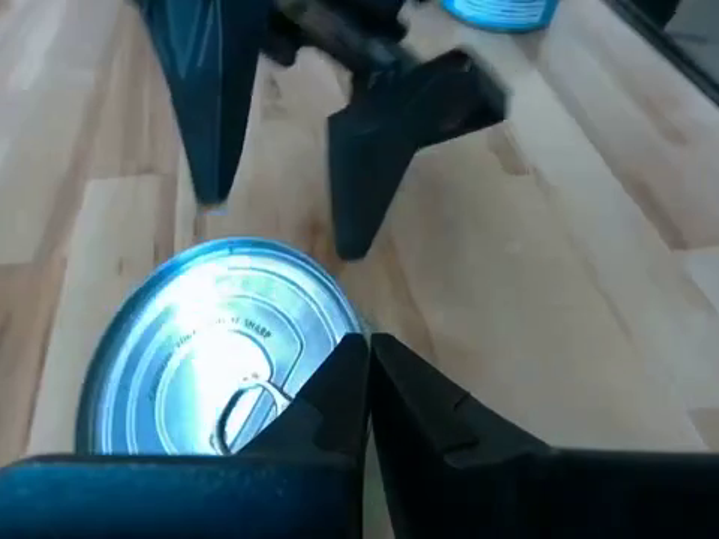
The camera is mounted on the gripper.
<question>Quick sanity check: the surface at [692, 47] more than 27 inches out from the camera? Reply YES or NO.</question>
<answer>NO.</answer>
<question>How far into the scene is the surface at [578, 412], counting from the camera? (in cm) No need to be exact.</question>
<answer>Roughly 18 centimetres.</answer>
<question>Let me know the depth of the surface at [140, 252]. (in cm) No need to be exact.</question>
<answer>Its depth is about 20 centimetres.</answer>
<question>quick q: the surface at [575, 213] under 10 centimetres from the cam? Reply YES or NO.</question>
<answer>NO.</answer>
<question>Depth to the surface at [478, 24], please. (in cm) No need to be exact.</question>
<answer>About 35 centimetres.</answer>
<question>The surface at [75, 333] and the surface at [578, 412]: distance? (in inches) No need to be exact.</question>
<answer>Roughly 7 inches.</answer>
